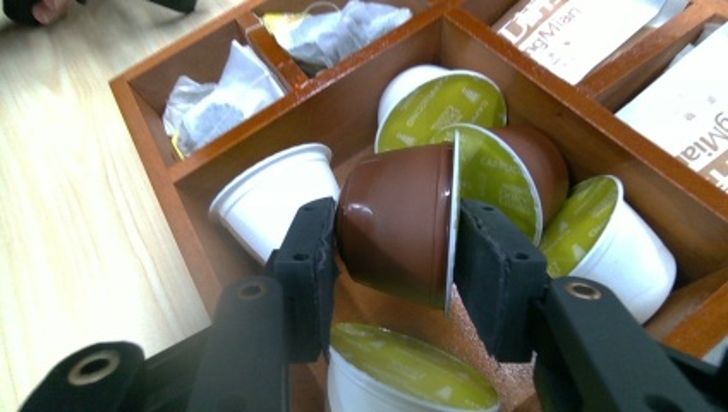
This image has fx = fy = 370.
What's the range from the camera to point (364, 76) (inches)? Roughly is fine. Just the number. 6
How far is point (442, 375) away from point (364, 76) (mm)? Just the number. 108
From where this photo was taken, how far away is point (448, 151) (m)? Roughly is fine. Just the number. 0.09
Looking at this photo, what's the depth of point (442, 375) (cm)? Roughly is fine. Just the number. 11
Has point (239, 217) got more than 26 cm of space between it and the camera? Nope.
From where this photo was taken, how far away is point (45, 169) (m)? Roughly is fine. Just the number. 0.21
